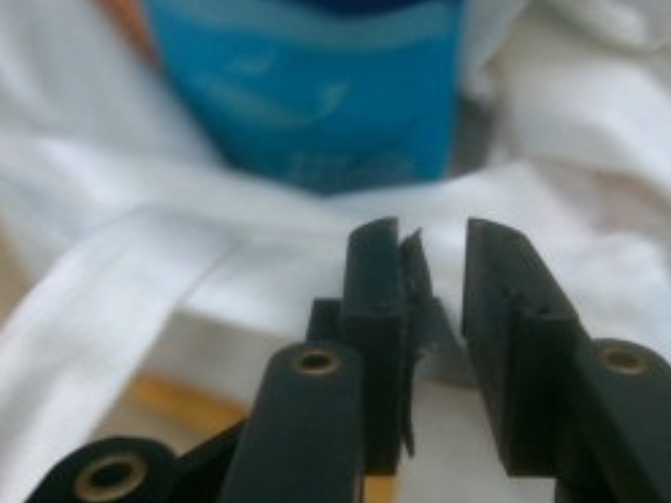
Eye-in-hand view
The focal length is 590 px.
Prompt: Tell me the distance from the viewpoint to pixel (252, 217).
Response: Roughly 5.7 inches.

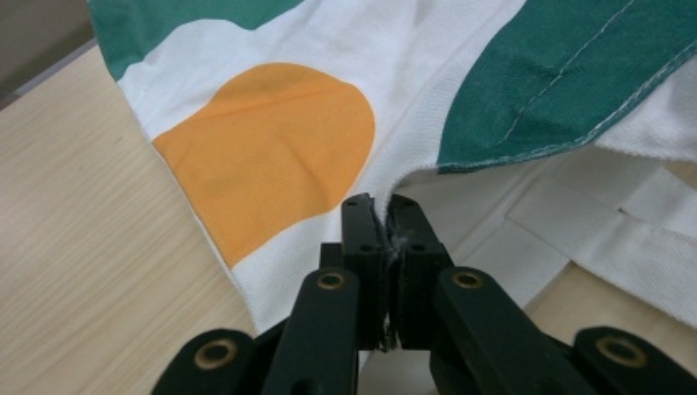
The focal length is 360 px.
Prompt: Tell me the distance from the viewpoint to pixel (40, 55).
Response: Roughly 48.5 inches.

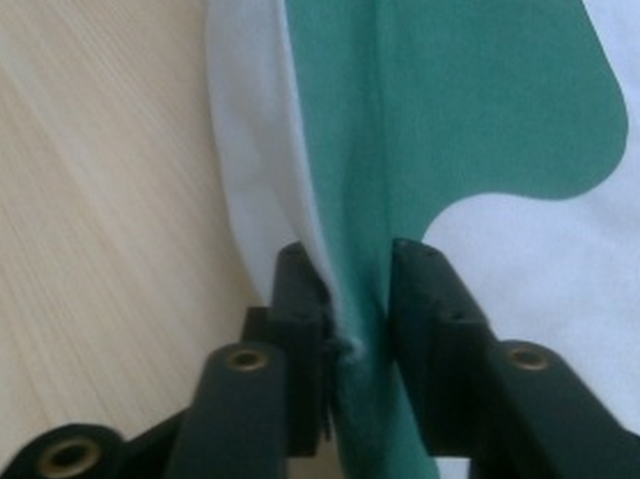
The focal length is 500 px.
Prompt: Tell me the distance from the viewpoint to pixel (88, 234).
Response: Roughly 6.0 inches.

